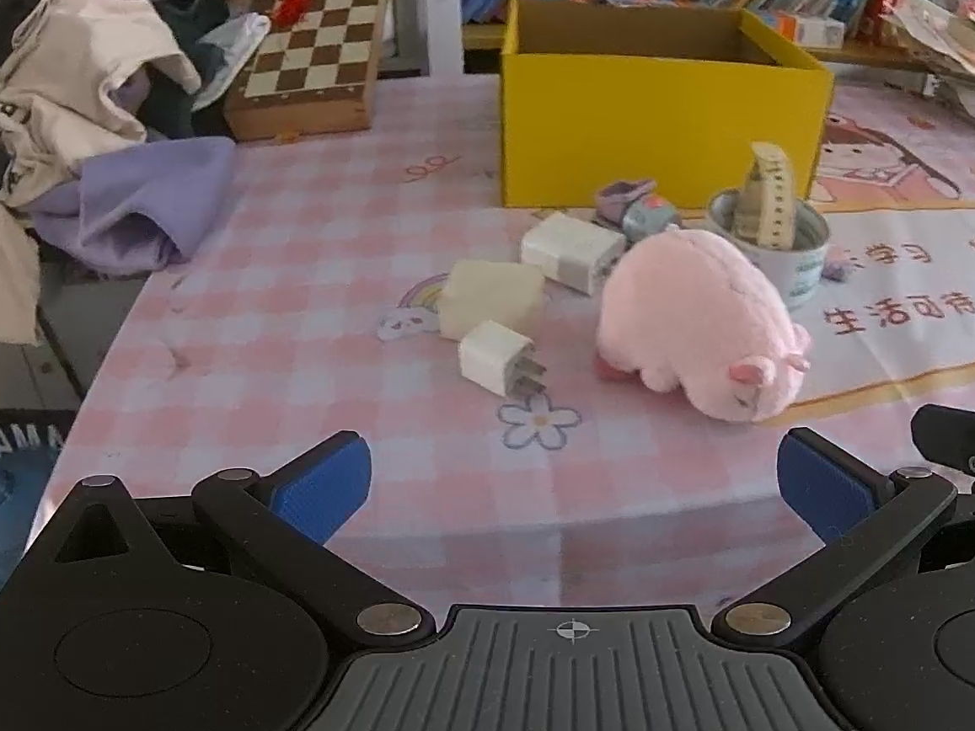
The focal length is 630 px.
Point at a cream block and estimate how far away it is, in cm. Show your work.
Position in the image: (490, 296)
Edges: (436, 300), (542, 300)
Size in pixels = 542 - 436 = 106 px
Physical size ≈ 5.8 cm
Distance from the camera = focal length · physical size / size in pixels = 630 · 5.8 / 106 = 34.5 cm
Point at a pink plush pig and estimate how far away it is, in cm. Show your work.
Position in the image: (700, 320)
Edges: (605, 279), (810, 366)
Size in pixels = √((810 - 605)² + (366 - 279)²) = 223 px
Physical size ≈ 10.8 cm
Distance from the camera = focal length · physical size / size in pixels = 630 · 10.8 / 223 = 30.5 cm
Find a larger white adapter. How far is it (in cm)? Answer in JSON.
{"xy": [571, 251], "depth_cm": 37.8}
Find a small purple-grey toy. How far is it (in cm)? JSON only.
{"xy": [638, 208], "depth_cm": 39.8}
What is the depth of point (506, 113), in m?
0.42
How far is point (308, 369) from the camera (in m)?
0.32
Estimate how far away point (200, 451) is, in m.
0.27
